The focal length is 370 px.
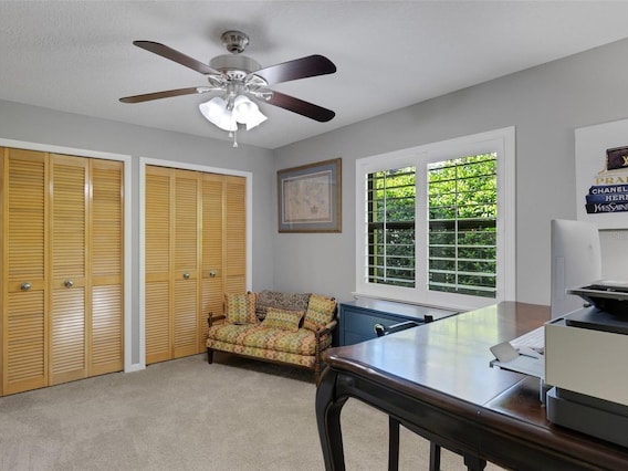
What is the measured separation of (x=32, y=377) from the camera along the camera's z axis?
312 centimetres

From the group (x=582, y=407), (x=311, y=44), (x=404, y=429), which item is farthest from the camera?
(x=404, y=429)

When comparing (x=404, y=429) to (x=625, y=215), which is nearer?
(x=625, y=215)

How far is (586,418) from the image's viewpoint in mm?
627

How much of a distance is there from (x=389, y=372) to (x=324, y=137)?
3.48m

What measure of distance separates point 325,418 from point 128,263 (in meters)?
3.20

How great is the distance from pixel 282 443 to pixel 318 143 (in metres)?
3.02

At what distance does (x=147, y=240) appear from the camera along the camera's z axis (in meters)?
3.77

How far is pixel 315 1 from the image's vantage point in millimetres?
1804

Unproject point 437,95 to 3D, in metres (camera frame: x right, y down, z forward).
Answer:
(1.00, -1.14, 3.03)

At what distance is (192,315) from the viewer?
4111mm

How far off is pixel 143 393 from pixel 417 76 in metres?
3.38

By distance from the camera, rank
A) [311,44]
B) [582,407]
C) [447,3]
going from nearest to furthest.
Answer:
[582,407] → [447,3] → [311,44]

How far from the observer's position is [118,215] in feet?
11.9

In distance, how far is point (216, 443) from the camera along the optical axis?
2.36 m

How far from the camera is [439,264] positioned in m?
3.10

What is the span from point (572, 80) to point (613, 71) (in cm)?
20

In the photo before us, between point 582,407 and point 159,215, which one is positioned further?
point 159,215

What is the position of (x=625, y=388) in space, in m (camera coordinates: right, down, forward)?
(0.47, 0.23, 0.57)

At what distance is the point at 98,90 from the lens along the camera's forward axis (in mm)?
2790

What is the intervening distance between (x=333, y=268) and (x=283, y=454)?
2087 millimetres

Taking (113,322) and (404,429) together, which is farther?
(113,322)

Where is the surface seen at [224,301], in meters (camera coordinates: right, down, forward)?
(-1.03, 0.76, 4.16)
